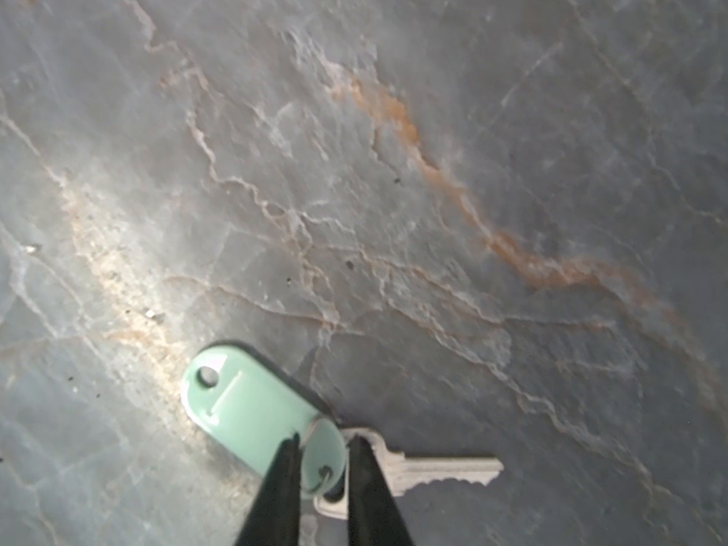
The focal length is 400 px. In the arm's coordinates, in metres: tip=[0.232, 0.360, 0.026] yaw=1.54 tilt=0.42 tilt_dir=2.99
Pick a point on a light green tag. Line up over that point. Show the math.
Light green tag: pixel (254, 403)
Where the gripper would land: (315, 434)
Gap right in the image: about -0.016 m
Gap up in the image: about 0.008 m
Image right, in the arm's axes = (cos(yaw), sin(yaw)) = (cos(1.54), sin(1.54)) = (0.031, 1.000)
Image up, in the arm's axes = (-sin(yaw), cos(yaw)) = (-1.000, 0.031)
Move = gap right * image right + gap up * image up = -0.016 * (0.031, 1.000) + 0.008 * (-1.000, 0.031) = (-0.008, -0.016) m
Target = tip + move = (0.232, 0.360) + (-0.008, -0.016) = (0.224, 0.344) m
Distance to move = sqrt((-0.008)^2 + (-0.016)^2) = 0.018 m
Lined up before the move (within 0.02 m)? 0.018 < 0.02, so yes
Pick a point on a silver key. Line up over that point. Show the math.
Silver key: pixel (435, 471)
Where the gripper would land: (315, 434)
Gap right in the image: about 0.033 m
Gap up in the image: about -0.013 m
Image right, in the arm's axes = (cos(yaw), sin(yaw)) = (cos(1.54), sin(1.54)) = (0.031, 1.000)
Image up, in the arm's axes = (-sin(yaw), cos(yaw)) = (-1.000, 0.031)
Move = gap right * image right + gap up * image up = 0.033 * (0.031, 1.000) + (-0.013) * (-1.000, 0.031) = (0.014, 0.033) m
Target = tip + move = (0.232, 0.360) + (0.014, 0.033) = (0.246, 0.393) m
Distance to move = sqrt(0.014^2 + 0.033^2) = 0.036 m
Lined up before the move (within 0.02 m)? 0.036 >= 0.02, so no
